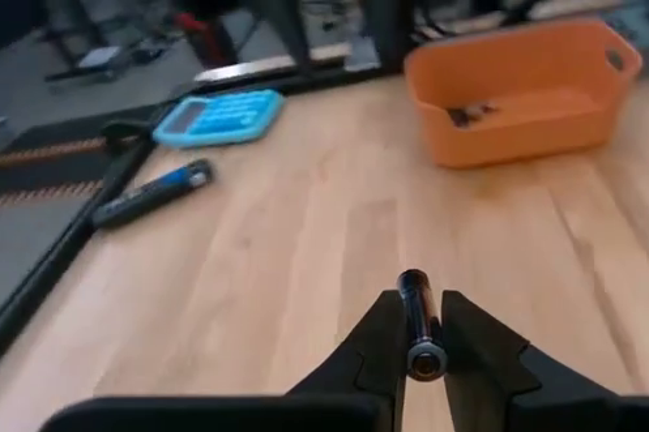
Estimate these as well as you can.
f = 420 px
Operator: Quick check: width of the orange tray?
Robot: 18.8 cm, roughly.
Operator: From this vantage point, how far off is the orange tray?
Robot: The camera is 48.2 cm from the orange tray.
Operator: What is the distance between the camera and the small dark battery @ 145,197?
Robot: 47.5 cm or so.
